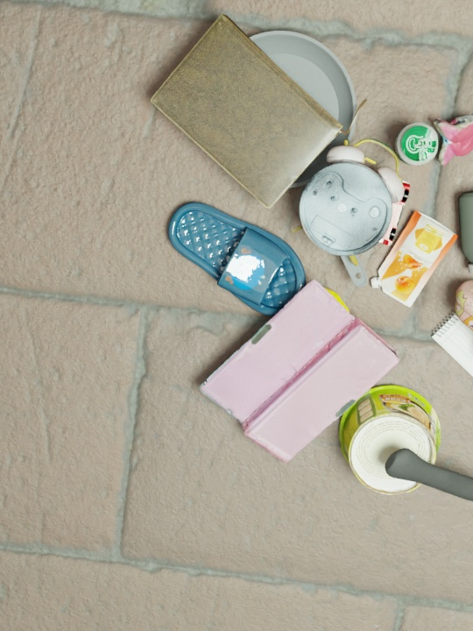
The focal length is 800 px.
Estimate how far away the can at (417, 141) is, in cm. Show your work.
Edges: (395, 143), (440, 143)
True span ≈ 5.9 cm
Span in the image = 440 - 395 = 45 px
Depth = focal length · true span / span in the image = 800 · 5.9 / 45 = 104.9 cm
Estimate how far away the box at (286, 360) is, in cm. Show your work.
Edges: (246, 435), (365, 323)
True span ≈ 22.6 cm
Span in the image = √((365 - 246)² + (435 - 323)²) = 163 px
Depth = focal length · true span / span in the image = 800 · 22.6 / 163 = 110.9 cm
